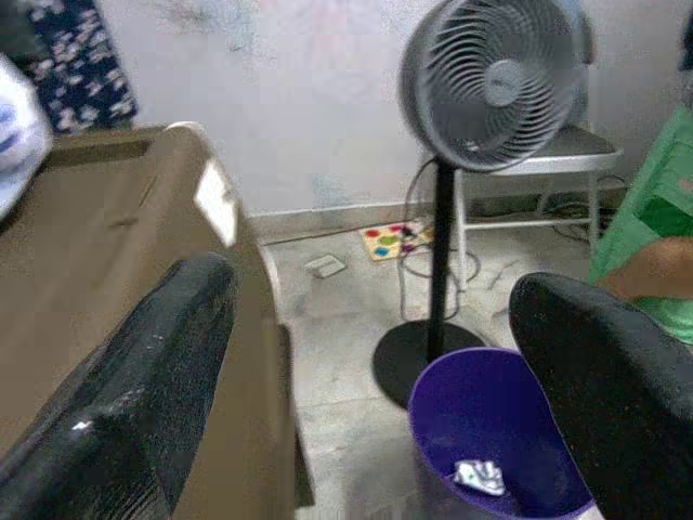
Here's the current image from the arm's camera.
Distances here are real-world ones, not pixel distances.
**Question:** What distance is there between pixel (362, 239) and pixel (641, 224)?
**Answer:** 79.8 cm

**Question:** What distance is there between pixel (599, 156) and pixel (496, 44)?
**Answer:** 66.4 cm

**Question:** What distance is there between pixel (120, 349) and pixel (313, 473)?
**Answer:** 91.1 cm

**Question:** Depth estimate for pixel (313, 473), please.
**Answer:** 87.3 cm

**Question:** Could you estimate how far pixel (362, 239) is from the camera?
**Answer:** 150.1 cm

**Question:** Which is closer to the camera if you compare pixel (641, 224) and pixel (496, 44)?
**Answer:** pixel (496, 44)

